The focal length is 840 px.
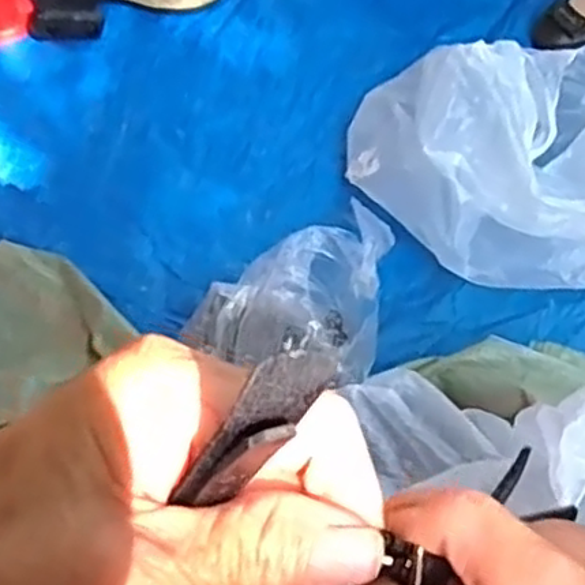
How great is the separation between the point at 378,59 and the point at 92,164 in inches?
17.78

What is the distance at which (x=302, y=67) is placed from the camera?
4.139 ft

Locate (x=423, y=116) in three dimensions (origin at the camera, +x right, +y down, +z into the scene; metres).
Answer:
(0.156, -0.208, 0.973)

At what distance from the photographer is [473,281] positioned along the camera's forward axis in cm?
97.6

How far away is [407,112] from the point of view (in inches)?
42.30

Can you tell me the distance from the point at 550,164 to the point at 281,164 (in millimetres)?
367

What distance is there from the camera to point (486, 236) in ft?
3.29

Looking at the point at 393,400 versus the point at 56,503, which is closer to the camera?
the point at 56,503

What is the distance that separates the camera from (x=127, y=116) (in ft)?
3.94

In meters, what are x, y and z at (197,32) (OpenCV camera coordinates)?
(-0.141, -0.394, 1.278)

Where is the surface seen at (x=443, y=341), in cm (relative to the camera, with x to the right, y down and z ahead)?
(18.1, 5.8, 97.7)

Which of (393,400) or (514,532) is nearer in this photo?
(514,532)

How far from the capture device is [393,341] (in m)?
0.98

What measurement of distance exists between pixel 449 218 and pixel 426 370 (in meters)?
0.20

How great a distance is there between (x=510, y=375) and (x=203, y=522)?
709mm

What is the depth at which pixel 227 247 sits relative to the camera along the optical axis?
3.529 ft

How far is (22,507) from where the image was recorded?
17.3 centimetres

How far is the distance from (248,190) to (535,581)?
0.99m

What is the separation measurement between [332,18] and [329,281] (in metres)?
0.60

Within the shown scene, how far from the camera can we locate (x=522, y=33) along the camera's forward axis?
125.2 cm
